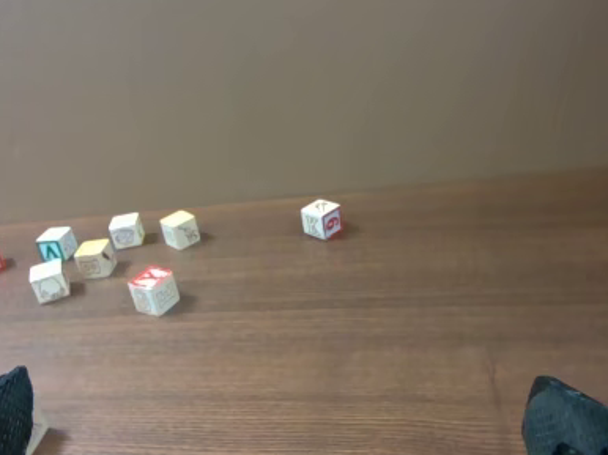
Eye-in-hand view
How far the fingers are from the plain-faced cube at pixel (320,214) (cm)? Reply in plain English.
Answer: About 42.8 centimetres straight-line.
